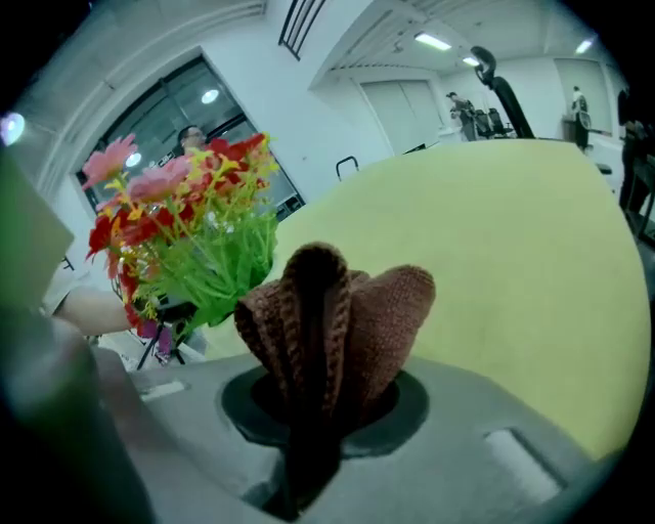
Input: What depth would a depth sensor at the camera report for the spot at (337, 139), in metres? No need to be exact.
Output: 2.4
Input: Measure the straight-line distance from the spot at (280, 197) to the spot at (284, 123). I need it in metres. No need to be exact.
Output: 1.3
Input: Where along the depth axis is the spot at (325, 161), counting from the camera, in metres? No need to be exact.
Output: 2.5
Input: Let me know the depth of the spot at (280, 197). I need it in metres. No need to be exact.
Output: 2.7
Input: Give me the range from the camera to the spot at (284, 123). I need it in metres. No need to be exact.
Output: 2.0
Input: From the spot at (325, 161), how far is the spot at (282, 182), in metres? No need to be exact.
Output: 0.9
